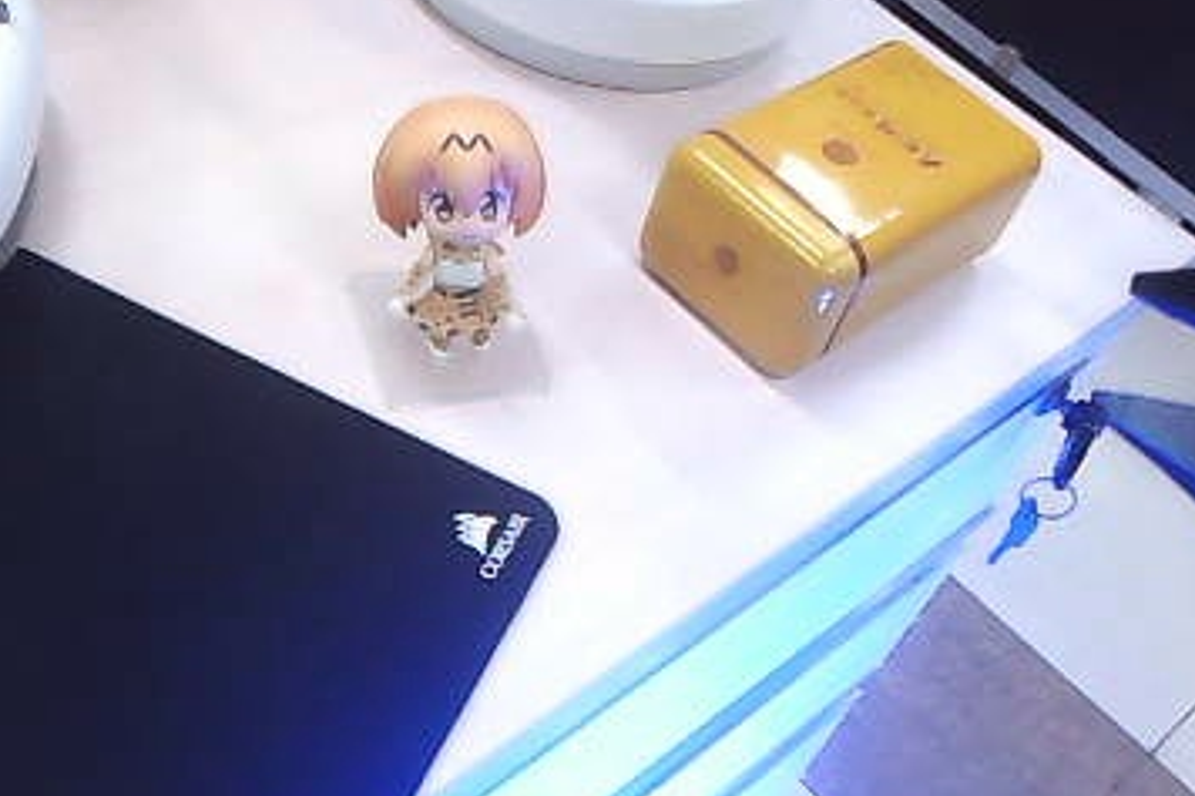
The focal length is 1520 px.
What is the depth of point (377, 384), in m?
0.529
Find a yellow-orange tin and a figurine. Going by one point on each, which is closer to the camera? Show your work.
Yellow-orange tin: pixel (797, 219), depth ≈ 53.4 cm
Figurine: pixel (461, 172), depth ≈ 47.1 cm
Depths: 47.1 < 53.4
Answer: figurine
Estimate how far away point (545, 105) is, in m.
0.644
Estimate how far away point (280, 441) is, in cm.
50.1
